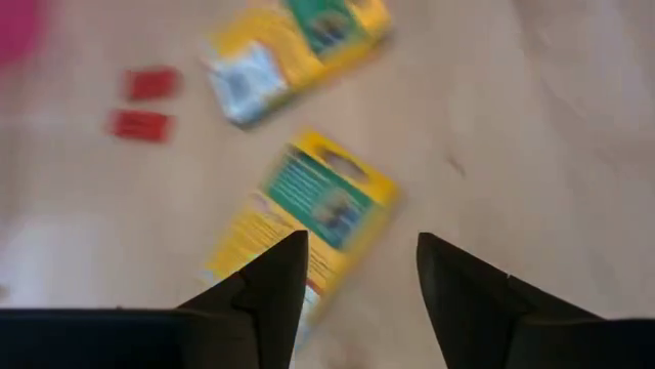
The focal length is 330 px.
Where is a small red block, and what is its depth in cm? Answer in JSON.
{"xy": [137, 124], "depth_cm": 24.9}
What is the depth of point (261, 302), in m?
0.06
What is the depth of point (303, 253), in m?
0.09
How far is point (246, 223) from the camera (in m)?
0.20
